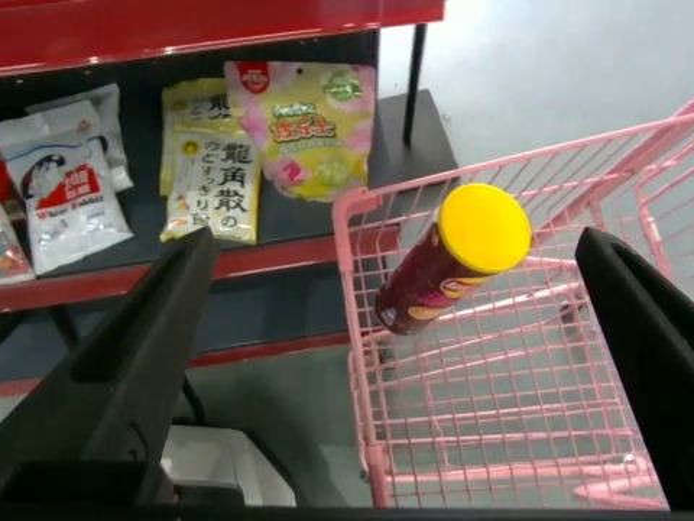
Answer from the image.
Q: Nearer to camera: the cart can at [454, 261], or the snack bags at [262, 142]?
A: cart can
